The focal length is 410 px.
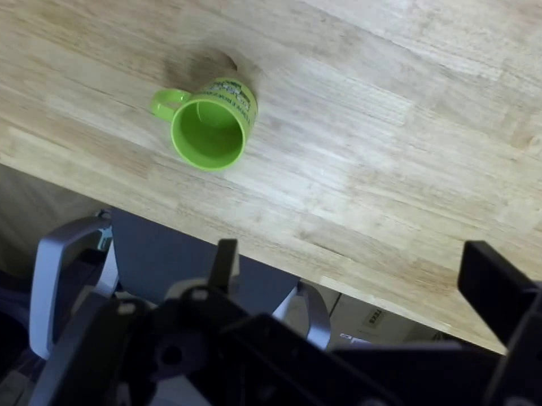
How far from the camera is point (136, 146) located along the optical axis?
0.59 metres

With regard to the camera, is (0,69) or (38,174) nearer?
(0,69)

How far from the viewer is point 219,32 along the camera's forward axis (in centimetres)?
49.5

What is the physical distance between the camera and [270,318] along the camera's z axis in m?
0.10

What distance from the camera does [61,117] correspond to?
22.79 inches

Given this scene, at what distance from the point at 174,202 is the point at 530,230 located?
0.52 m

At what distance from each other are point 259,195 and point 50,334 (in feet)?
2.05

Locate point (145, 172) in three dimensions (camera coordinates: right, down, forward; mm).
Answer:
(-184, -45, 609)

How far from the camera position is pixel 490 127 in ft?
1.69

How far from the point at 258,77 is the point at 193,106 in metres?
0.09

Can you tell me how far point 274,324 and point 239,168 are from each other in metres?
0.50

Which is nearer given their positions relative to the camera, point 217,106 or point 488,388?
point 488,388

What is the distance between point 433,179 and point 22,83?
1.863 feet

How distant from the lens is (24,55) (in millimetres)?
539

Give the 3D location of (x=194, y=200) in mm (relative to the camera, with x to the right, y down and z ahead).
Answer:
(-115, -4, 626)

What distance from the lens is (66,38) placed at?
521mm

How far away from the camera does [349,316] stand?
156.3 centimetres

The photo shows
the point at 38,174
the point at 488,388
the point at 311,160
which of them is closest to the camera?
the point at 488,388

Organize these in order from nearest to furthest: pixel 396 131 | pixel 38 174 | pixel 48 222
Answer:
1. pixel 396 131
2. pixel 38 174
3. pixel 48 222

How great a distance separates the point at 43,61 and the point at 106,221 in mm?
519

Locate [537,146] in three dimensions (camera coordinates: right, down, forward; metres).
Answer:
(0.335, -0.071, 0.519)

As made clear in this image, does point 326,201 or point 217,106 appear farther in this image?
point 326,201

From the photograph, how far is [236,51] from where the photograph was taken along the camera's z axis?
50.4 centimetres
